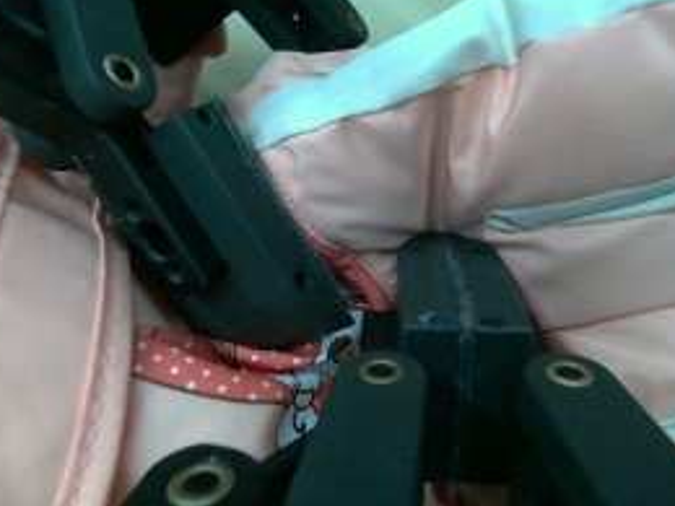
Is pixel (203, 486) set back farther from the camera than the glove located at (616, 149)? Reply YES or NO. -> NO
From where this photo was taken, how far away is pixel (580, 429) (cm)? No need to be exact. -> about 6 cm
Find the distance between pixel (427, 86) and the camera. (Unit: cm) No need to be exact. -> about 10 cm
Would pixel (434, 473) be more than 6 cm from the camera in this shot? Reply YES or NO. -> YES
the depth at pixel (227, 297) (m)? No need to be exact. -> about 0.11 m
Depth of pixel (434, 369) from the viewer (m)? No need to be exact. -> about 0.08 m
